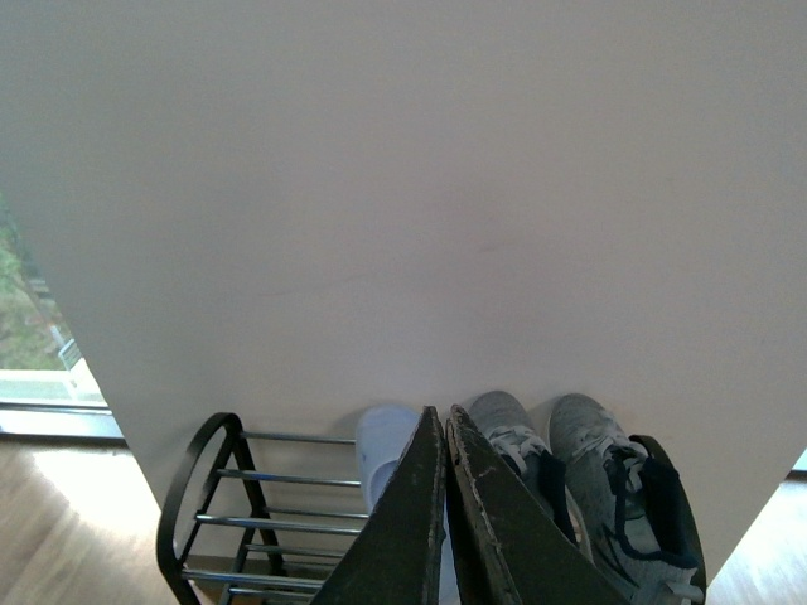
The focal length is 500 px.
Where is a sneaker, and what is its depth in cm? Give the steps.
Pixel: (626, 492)
Edge pixels: (583, 517), (679, 482)
Size in pixels = sqrt((679 - 583)^2 + (517 - 482)^2) = 102 px
Physical size ≈ 8.9 cm
Depth = focal length * physical size / size in pixels = 500 * 8.9 / 102 = 43.6 cm
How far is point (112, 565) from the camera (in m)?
1.129
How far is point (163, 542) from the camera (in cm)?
48.1
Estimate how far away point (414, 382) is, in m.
0.609
